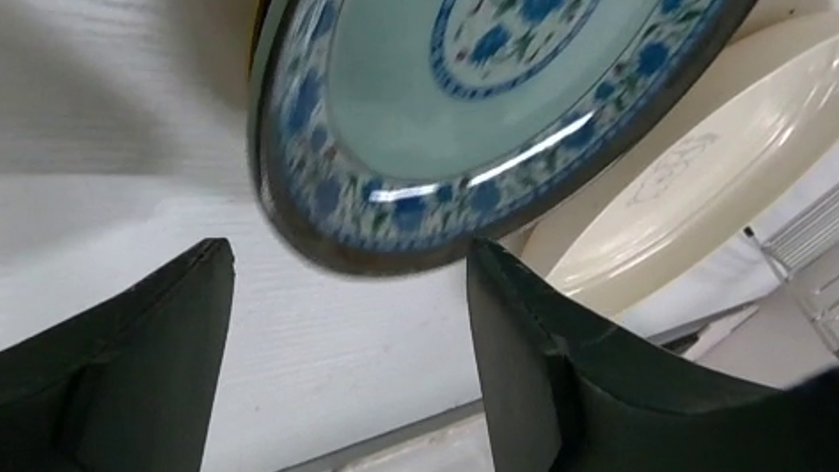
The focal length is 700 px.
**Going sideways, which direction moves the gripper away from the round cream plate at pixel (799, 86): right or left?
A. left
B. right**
A

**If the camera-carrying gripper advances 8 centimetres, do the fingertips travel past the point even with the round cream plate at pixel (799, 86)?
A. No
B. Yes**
A

